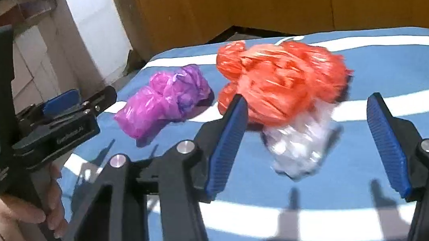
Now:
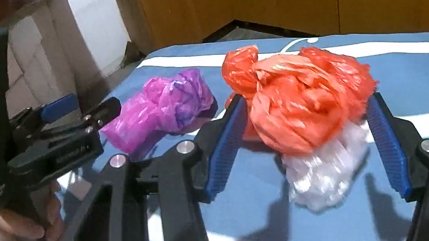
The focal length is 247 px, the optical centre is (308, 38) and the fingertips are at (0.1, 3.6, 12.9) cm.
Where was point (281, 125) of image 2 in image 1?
[259, 97]
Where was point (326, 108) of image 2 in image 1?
[294, 84]
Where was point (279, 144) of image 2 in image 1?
[258, 114]
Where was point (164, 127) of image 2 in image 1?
[168, 115]
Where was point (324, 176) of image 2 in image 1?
[297, 143]
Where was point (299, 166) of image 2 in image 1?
[276, 133]
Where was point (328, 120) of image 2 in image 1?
[296, 93]
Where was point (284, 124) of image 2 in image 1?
[261, 96]
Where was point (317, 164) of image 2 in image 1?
[291, 132]
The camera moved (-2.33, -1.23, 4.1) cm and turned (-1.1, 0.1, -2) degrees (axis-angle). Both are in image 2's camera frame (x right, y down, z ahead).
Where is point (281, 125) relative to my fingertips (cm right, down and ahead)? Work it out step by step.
Match in image 1: (259, 97)
Lens distortion: small
Corrected for the turn = (259, 97) rotated by (1.1, -0.1, 2) degrees = (257, 90)
Parallax in y = 90 - 125 = -35 px
Pixels from centre = 90 - 38 = 52 px
Depth = (focal length · move down - pixels from centre · move ahead) / parallax = (247 · (-1.23) - 52 · 4.1) / (-35) = (-303.81 - 213.2) / (-35) = -517.01 / (-35) = 14.8 cm
Right of the camera ≈ -1.7 cm
Down from the camera ≈ 5.5 cm
From the fingertips = (right, down, depth) - fingertips = (-1.7, 5.5, 14.8) - (0.1, 3.6, 12.9) = (-1.8, 1.9, 1.9) cm
Would the fingertips close on that exact spot? no
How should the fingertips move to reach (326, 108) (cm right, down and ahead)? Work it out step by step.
Match in image 1: (294, 84)
Lens distortion: small
Corrected for the turn = (294, 84) rotated by (1.1, -0.1, 2) degrees = (292, 79)
Parallax in x = 292 - 326 = -34 px
Pixels from centre = 292 - 308 = -16 px
Depth = (focal length · move right - pixels from centre · move ahead) / parallax = (247 · (-2.33) - (-16) · 4.1) / (-34) = (-575.51 - (-65.6)) / (-34) = -509.91 / (-34) = 15.0 cm
Right of the camera ≈ 1.2 cm
Down from the camera ≈ 4.4 cm
From the fingertips = (right, down, depth) - fingertips = (1.2, 4.4, 15.0) - (0.1, 3.6, 12.9) = (1.1, 0.8, 2.1) cm
Would the fingertips close on that exact spot? no
